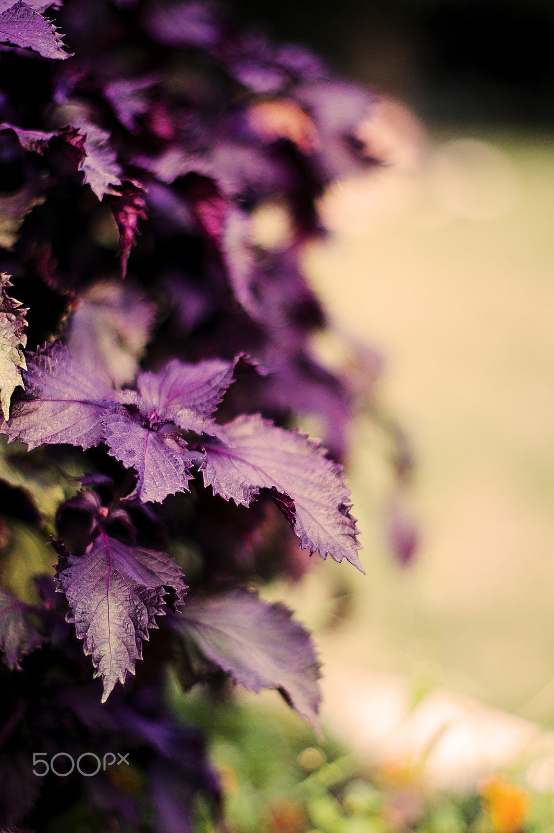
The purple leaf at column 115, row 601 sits 17 inches from the camera.
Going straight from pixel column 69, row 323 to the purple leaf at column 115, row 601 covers 6 inches.
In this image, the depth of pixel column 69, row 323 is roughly 21 inches.
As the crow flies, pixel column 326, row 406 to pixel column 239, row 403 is 2 inches.
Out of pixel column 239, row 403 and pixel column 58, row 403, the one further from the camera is pixel column 239, row 403.
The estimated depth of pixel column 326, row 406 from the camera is 25 inches.
